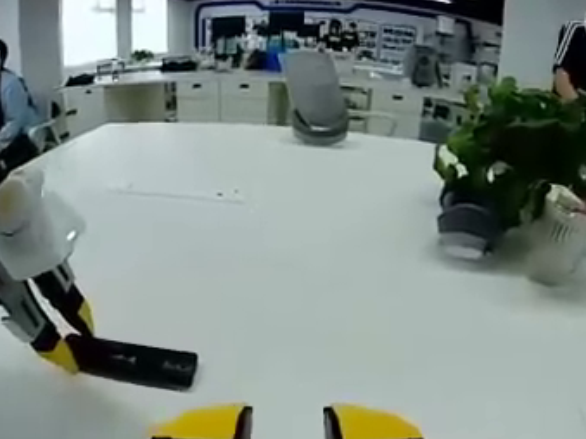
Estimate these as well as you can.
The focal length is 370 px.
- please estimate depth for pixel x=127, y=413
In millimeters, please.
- approx. 266 mm
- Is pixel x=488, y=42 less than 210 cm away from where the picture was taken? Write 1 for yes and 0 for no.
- 0
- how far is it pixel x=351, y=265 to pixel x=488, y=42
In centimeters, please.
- approx. 532.2 cm
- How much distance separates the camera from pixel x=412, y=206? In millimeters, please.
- approx. 681 mm
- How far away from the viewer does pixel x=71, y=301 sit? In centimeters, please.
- approx. 30.5 cm
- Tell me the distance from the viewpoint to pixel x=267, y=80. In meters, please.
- approx. 2.590 m
